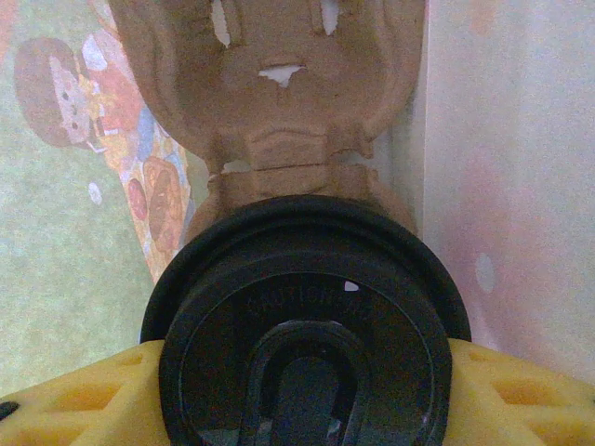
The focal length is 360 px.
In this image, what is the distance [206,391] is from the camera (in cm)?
8.1

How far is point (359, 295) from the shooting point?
7.8 centimetres

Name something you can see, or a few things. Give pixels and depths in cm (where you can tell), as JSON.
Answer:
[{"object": "takeout coffee", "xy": [302, 308], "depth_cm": 7.9}, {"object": "white bag", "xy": [508, 140]}, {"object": "brown pulp cup carrier", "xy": [279, 92]}]

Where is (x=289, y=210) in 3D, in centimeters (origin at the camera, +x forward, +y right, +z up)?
(8.7, -0.2, 0.3)

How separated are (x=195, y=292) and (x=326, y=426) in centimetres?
4.4

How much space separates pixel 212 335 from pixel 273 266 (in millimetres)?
21

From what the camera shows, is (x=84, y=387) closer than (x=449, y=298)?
Yes

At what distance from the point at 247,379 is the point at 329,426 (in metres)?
0.023

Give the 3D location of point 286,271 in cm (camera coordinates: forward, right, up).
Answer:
(7.7, -0.3, -1.0)

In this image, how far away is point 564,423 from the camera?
0.057 metres

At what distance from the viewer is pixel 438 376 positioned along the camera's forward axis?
0.079 meters

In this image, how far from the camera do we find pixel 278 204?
0.287ft

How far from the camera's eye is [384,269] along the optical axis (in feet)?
0.252

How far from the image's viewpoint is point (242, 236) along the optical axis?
0.294ft

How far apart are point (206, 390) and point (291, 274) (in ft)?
0.108

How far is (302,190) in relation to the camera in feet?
0.370
